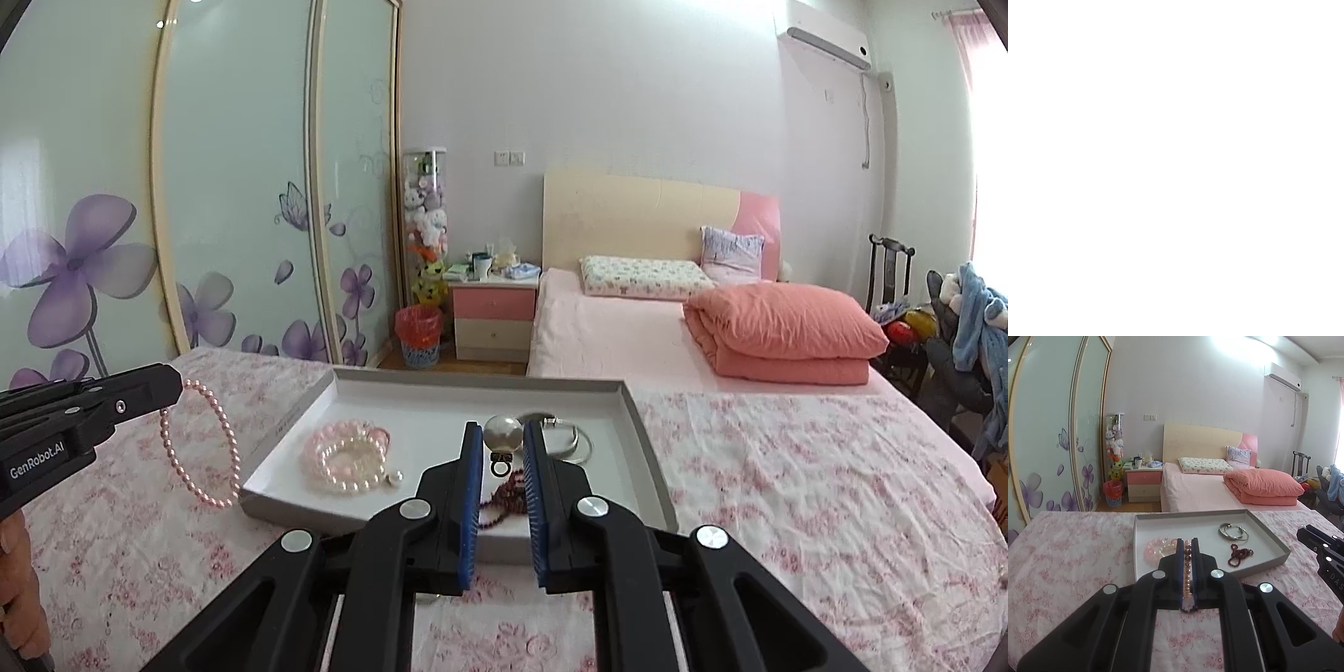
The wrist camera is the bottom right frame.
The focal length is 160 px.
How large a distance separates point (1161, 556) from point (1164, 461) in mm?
1987

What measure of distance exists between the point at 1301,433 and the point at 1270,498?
2.34 metres

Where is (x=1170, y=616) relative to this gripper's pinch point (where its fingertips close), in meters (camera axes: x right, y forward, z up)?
(-0.021, 0.066, -0.134)

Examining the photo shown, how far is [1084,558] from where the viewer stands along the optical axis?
28.2 centimetres

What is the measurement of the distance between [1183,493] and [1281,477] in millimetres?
953

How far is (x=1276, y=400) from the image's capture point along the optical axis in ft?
6.33

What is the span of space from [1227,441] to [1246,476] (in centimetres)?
114.4

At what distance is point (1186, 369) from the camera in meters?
1.64

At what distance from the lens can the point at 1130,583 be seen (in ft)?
0.81

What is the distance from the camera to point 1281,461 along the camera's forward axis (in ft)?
8.15

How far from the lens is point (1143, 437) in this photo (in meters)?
2.05

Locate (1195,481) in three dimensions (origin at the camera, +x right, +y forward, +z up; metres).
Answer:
(0.200, 1.604, 0.226)

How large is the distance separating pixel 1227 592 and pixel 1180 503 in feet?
3.76

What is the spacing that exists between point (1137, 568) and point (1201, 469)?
1683 millimetres

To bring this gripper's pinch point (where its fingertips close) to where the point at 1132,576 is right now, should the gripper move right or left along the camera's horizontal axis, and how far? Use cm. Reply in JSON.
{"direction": "left", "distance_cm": 9.0}

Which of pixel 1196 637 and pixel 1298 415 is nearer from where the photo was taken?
pixel 1196 637

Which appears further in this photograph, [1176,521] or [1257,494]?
[1257,494]

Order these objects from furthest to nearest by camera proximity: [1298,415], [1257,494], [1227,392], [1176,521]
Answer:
[1298,415] → [1227,392] → [1257,494] → [1176,521]

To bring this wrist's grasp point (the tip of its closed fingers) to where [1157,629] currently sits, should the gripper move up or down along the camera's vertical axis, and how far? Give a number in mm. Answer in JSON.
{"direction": "down", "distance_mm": 144}

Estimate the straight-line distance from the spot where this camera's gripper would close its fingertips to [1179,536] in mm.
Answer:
246

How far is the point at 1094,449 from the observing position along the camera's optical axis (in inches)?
69.43

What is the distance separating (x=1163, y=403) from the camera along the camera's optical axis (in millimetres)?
1864

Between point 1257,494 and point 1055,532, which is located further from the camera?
point 1257,494

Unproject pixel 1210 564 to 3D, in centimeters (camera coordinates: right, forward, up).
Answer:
(2.0, 8.8, -3.6)

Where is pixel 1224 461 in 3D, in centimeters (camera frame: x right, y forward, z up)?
(67.5, 211.7, 60.7)

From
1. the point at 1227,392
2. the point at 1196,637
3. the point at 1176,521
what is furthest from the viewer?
the point at 1227,392

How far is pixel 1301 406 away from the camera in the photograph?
76.98 inches
